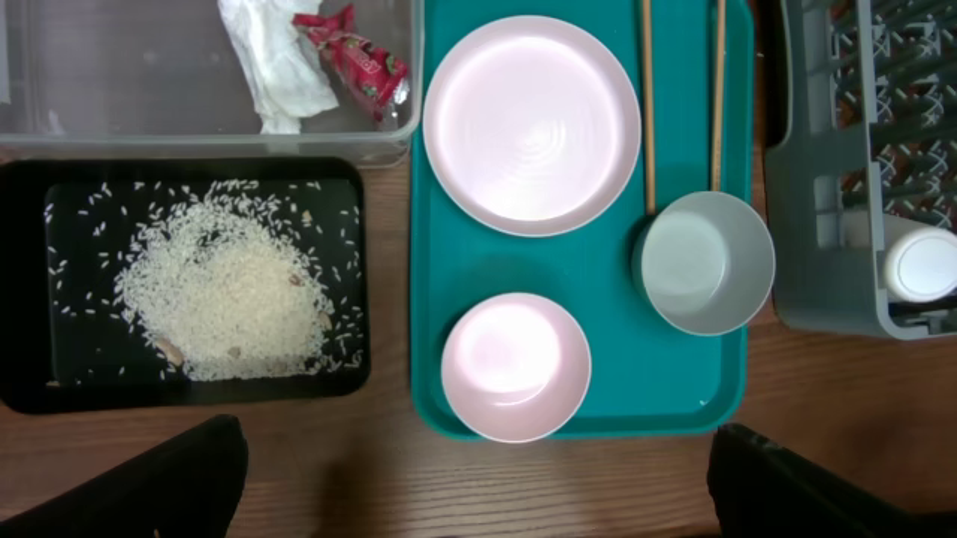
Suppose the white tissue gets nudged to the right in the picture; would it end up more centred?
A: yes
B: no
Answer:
A
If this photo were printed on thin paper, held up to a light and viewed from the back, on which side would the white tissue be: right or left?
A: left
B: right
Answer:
B
